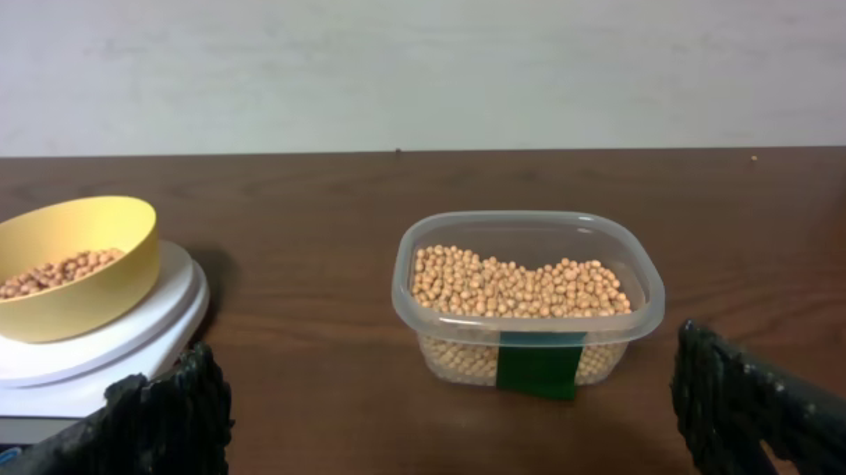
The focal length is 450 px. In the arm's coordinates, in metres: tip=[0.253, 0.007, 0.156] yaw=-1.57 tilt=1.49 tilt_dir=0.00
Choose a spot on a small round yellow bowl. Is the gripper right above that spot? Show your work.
Small round yellow bowl: at (98, 223)
Spot straight below the gripper: below the image
Offset right in the image ≈ -0.258 m
Offset up in the image ≈ 0.228 m
Image right, in the arm's axes = (cos(yaw), sin(yaw)) = (cos(-1.57), sin(-1.57)) = (0.001, -1.000)
Image up, in the arm's axes = (-sin(yaw), cos(yaw)) = (1.000, 0.001)
Move = offset right × image right + offset up × image up = -0.258 × (0.001, -1.000) + 0.228 × (1.000, 0.001) = (0.228, 0.258) m
Goal = tip + move = (0.253, 0.007) + (0.228, 0.258) = (0.481, 0.265) m
Distance to move = √(0.228² + 0.258²) = 0.344 m
Lined up (within 0.02 m)? 0.344 ≥ 0.02, so no
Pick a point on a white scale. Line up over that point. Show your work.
White scale: at (55, 376)
Spot straight below the gripper: below the image
Offset right in the image ≈ -0.233 m
Offset up in the image ≈ 0.123 m
Image right, in the arm's axes = (cos(yaw), sin(yaw)) = (cos(-1.57), sin(-1.57)) = (0.001, -1.000)
Image up, in the arm's axes = (-sin(yaw), cos(yaw)) = (1.000, 0.001)
Move = offset right × image right + offset up × image up = -0.233 × (0.001, -1.000) + 0.123 × (1.000, 0.001) = (0.123, 0.233) m
Goal = tip + move = (0.253, 0.007) + (0.123, 0.233) = (0.376, 0.240) m
Distance to move = √(0.123² + 0.233²) = 0.263 m
Lined up to begin with (within 0.02 m)? 0.263 ≥ 0.02, so no
